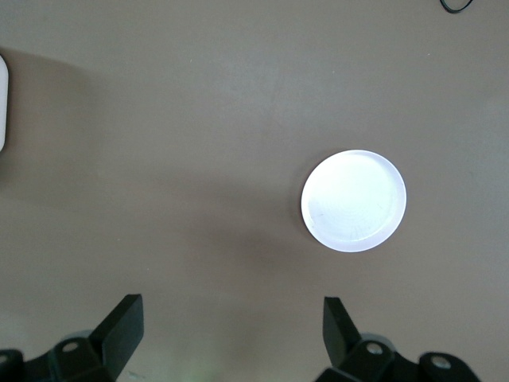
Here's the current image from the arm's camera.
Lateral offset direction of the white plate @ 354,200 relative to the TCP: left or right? The answer is right.
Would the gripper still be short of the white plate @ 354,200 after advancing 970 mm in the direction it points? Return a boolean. false
